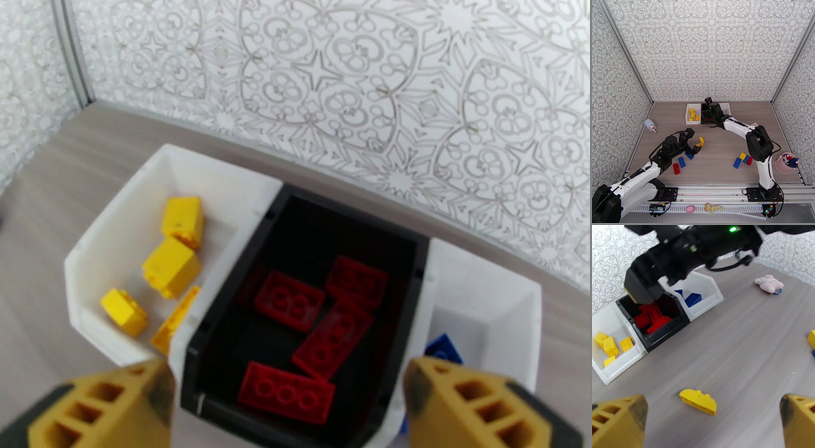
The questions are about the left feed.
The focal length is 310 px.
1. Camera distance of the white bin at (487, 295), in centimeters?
Its depth is about 21.8 centimeters.
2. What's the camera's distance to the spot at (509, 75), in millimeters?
Maybe 194 millimeters.
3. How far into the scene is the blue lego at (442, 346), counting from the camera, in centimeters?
About 20.1 centimeters.
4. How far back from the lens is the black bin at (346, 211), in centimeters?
Depth: 22.3 centimeters.
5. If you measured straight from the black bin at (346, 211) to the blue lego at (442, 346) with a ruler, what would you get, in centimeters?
Best guess: 13.0 centimeters.
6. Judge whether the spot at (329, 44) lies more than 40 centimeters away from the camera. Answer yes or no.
No
